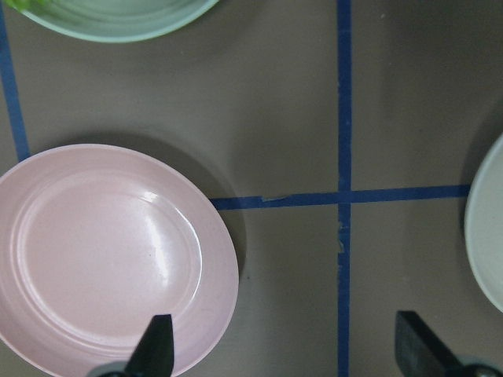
Input: Should the hand be moved left or right to match up with the pink plate at [110, 259]?
Output: left
Input: Distance of the pink plate at [110, 259] from the lens? Use cm.
Output: 27.7 cm
